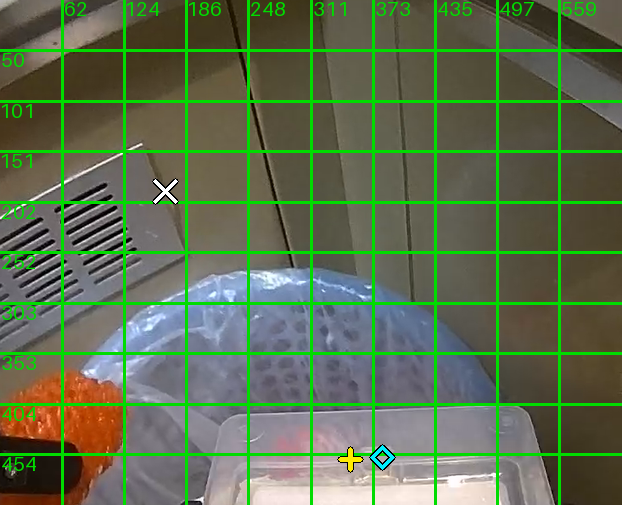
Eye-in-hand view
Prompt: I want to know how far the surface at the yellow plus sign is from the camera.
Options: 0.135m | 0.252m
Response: 0.135m

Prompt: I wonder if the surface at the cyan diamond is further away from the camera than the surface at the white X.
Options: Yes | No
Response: No

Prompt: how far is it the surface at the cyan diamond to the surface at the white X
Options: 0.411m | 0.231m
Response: 0.231m

